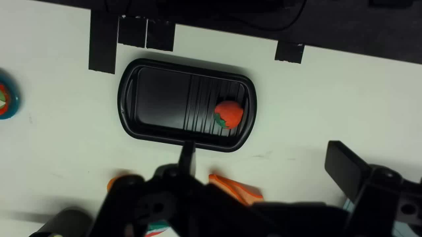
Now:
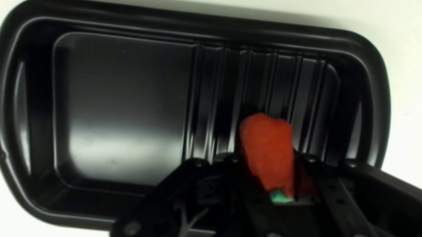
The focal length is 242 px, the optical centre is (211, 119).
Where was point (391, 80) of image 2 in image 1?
[264, 90]
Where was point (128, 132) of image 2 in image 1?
[165, 105]
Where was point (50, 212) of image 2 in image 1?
[136, 134]
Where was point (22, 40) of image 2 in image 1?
[133, 72]
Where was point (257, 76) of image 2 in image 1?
[215, 86]
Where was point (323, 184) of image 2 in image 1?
on the gripper
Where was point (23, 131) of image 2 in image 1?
[130, 103]
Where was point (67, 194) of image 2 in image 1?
[140, 128]
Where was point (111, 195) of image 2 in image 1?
[157, 130]
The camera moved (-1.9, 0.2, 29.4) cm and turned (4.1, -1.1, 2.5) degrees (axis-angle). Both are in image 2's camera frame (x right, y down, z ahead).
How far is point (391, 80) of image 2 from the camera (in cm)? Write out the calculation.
Same point in image 1: (264, 90)
Lens distortion: small
With the camera's turn undone = (264, 90) rotated by (-4.1, 1.1, -2.5) degrees = (268, 105)
Shift in x = 268 - 391 = -123 px
Pixels from centre = 268 - 211 = 57 px
Depth = (focal length * move right - pixels from centre * move ahead) / shift = (242 * (-1.9) - 57 * 29.4) / (-123) = (-459.8 - 1675.8) / (-123) = -2135.6 / (-123) = 17.4 cm
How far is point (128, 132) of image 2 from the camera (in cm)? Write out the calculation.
Same point in image 1: (165, 105)
Lens distortion: small
With the camera's turn undone = (165, 105) rotated by (-4.1, 1.1, -2.5) degrees = (170, 124)
Shift in x = 170 - 128 = 42 px
Pixels from centre = 170 - 211 = -41 px
Depth = (focal length * move right - pixels from centre * move ahead) / shift = (242 * (-1.9) - (-41) * 29.4) / 42 = (-459.8 - (-1205.4)) / 42 = 745.6 / 42 = 17.8 cm
